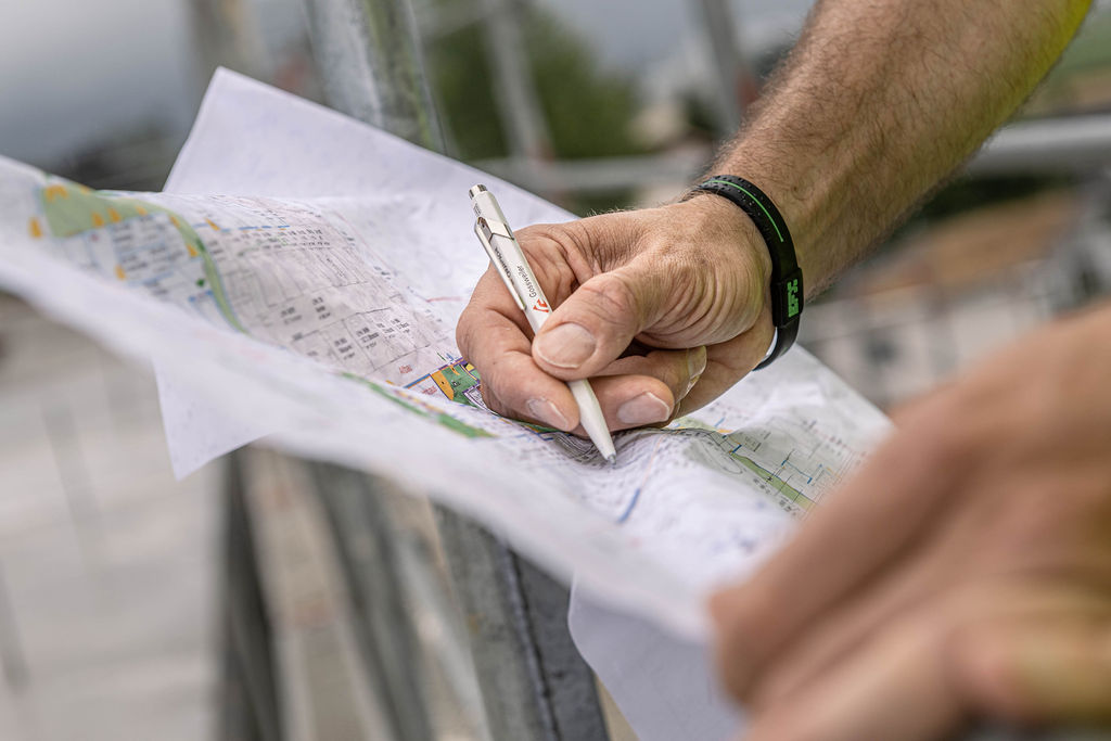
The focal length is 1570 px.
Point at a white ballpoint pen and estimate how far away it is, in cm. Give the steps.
Position in the image: (533, 304)
Edge pixels: (472, 188), (612, 461)
Apparent size = √((612 − 472)² + (461 − 188)²) = 307 px
Actual size ≈ 12.1 cm
Depth = focal length × actual size ÷ apparent size = 1570 × 12.1 ÷ 307 = 61.9 cm
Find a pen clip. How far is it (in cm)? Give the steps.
Position in the image: (494, 255)
Edge pixels: (482, 217), (521, 310)
Apparent size = √((521 − 482)² + (310 − 217)²) = 101 px
Actual size ≈ 4.1 cm
Depth = focal length × actual size ÷ apparent size = 1570 × 4.1 ÷ 101 = 63.7 cm
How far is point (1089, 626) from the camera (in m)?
0.351
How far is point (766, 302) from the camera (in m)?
0.697
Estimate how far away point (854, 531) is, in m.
0.379
